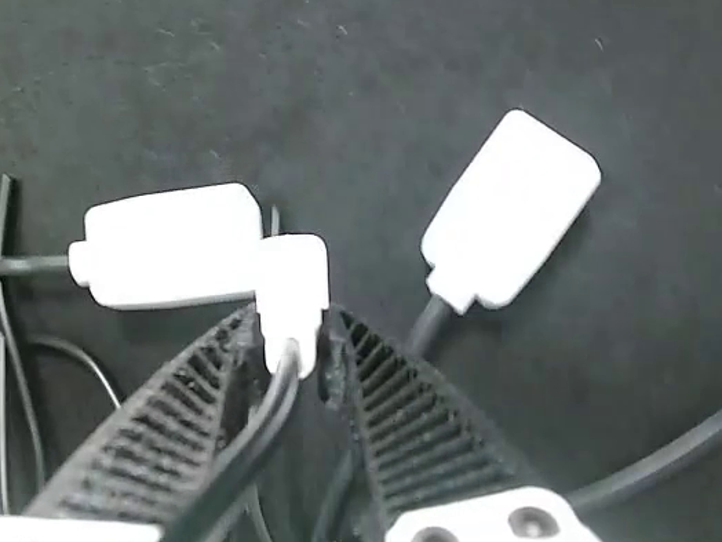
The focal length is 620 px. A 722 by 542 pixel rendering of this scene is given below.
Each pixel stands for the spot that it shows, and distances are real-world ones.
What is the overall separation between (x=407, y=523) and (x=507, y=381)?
11.9 centimetres

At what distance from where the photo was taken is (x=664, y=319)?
19.4 centimetres

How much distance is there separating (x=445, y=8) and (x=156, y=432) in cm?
17.2

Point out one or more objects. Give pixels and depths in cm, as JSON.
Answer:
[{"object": "small white plug", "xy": [290, 272], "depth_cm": 13.0}, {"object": "white socket", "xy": [170, 244], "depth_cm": 18.2}]

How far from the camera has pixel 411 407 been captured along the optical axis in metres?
0.102

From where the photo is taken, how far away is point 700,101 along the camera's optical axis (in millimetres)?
203

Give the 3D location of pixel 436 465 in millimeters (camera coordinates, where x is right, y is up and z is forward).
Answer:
(11, -27, 90)

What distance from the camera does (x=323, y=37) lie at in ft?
0.686

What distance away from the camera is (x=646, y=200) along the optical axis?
0.199 m

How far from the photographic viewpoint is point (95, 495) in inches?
3.23

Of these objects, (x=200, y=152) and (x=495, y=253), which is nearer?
(x=495, y=253)

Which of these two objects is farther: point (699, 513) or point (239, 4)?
point (239, 4)

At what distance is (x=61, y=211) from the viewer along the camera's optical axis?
0.204 metres

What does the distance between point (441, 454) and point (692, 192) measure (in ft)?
0.492

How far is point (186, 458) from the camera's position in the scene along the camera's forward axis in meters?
0.090

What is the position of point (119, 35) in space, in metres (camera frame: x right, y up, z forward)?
(-0.084, 0.082, 0.212)

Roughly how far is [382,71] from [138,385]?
12.8 cm

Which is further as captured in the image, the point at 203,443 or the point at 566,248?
the point at 566,248
